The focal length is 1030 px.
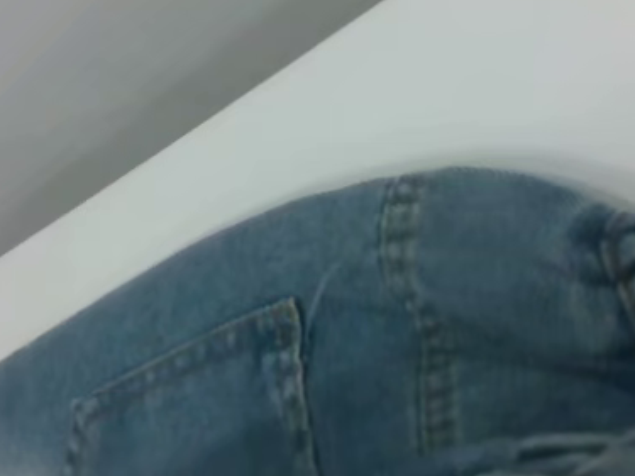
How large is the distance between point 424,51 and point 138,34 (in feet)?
0.533

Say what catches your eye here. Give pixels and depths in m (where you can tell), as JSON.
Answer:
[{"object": "grey wall", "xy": [29, 90], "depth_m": 0.407}, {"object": "back pocket", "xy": [198, 429]}]

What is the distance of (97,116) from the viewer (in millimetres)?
429

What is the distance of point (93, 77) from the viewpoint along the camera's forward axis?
1.327ft

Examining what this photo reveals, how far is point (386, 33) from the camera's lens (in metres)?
0.265

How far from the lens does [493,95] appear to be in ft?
0.781

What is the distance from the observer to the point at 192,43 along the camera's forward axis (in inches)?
15.53

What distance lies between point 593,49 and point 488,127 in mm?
29

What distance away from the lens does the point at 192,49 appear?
39.8 cm

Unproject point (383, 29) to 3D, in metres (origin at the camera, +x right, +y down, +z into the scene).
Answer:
(0.017, -0.053, 0.266)

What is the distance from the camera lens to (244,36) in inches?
15.47

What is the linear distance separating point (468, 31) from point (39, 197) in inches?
11.44

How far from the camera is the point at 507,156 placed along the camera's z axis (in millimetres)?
233

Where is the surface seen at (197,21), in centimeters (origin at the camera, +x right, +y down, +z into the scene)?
(-4.4, -7.9, 38.3)

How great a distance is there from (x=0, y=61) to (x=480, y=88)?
214mm

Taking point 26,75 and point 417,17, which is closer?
point 417,17
